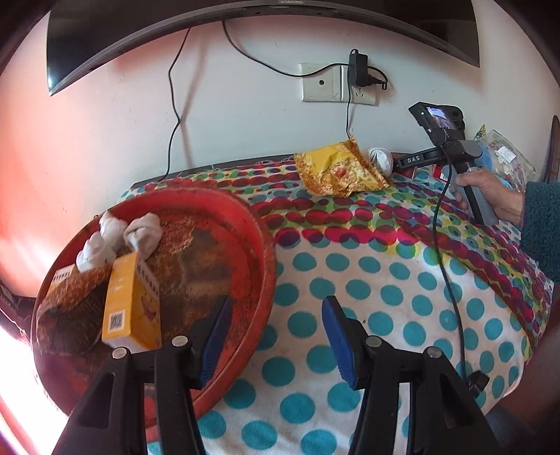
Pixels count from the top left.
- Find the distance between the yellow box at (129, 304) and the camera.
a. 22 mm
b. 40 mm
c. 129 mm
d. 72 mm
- c. 129 mm
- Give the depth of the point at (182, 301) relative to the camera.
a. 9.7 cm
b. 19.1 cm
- b. 19.1 cm
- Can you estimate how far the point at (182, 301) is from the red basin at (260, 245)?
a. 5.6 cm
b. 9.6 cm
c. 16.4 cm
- b. 9.6 cm
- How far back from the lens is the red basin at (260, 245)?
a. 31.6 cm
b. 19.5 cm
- b. 19.5 cm
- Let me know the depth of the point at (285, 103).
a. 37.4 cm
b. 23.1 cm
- a. 37.4 cm
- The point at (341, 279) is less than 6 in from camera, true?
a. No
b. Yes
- a. No
